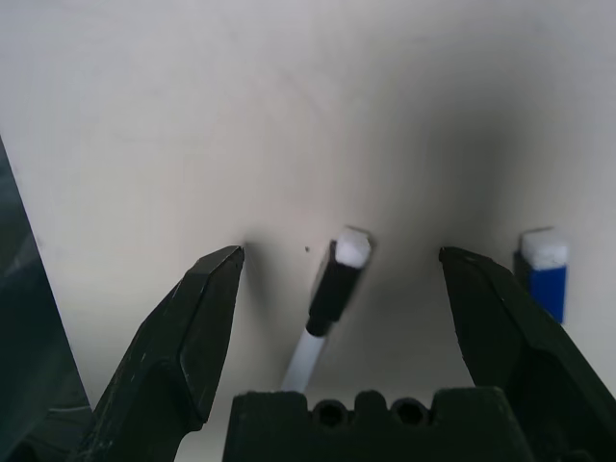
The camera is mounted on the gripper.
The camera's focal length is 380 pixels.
Depth of the point at (507, 421) from the viewer? Use mm. Answer: 57 millimeters
Depth of the point at (563, 161) from the viewer? Use mm. Answer: 103 millimeters
Depth of the point at (258, 238) from the viewer? Use mm. Answer: 123 millimeters
Depth of the point at (507, 243) from the viewer? Use mm. Answer: 116 millimeters
Depth of the point at (577, 404) from the viewer? Use mm. Answer: 67 millimeters
Depth of the point at (363, 248) from the viewer? Use mm. Answer: 114 millimeters
Estimate how far from the lens the point at (517, 170) is. Use mm. Answer: 106 millimeters
